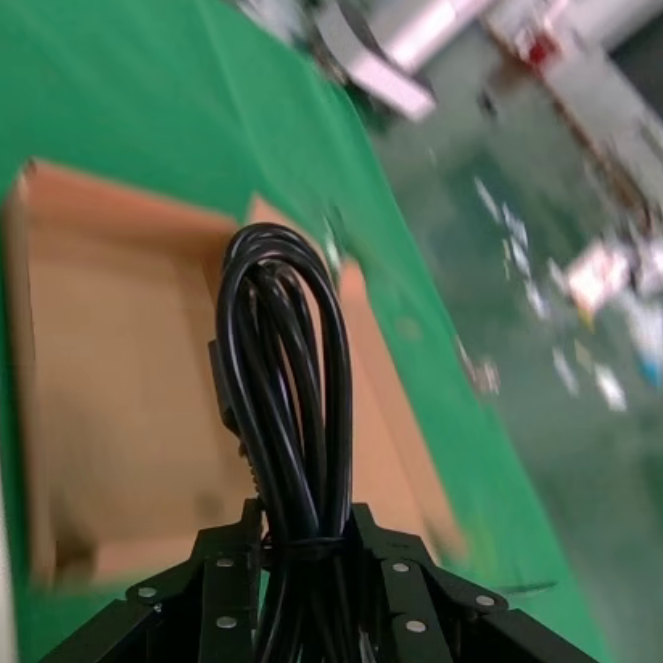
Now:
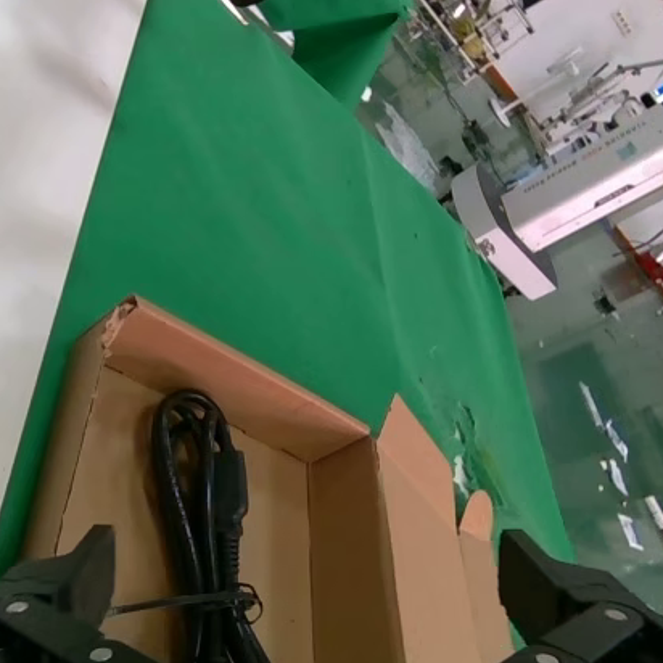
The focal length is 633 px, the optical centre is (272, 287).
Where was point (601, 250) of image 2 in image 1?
[478, 56]
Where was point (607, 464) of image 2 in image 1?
[510, 252]
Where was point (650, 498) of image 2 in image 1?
[553, 272]
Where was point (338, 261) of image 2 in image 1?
[197, 110]
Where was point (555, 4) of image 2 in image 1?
out of view
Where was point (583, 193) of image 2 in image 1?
[441, 0]
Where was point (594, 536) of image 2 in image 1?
[511, 314]
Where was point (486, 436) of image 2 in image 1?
[353, 223]
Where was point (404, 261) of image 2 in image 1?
[258, 99]
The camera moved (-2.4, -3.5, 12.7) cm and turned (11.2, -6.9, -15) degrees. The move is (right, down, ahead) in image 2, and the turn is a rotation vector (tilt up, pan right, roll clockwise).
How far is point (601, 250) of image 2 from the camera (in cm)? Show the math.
Match in image 1: (478, 56)
Lens distortion: small
Without the rotation = (478, 56) rotated by (-11.2, 6.9, 15) degrees = (593, 249)
Shift in x = 593 − 601 = -8 px, too small to triangulate
Depth by eye ≈ 570.1 cm
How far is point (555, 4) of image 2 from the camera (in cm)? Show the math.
Match in image 1: out of view, so can't triangulate
Depth by eye ≈ 457.8 cm
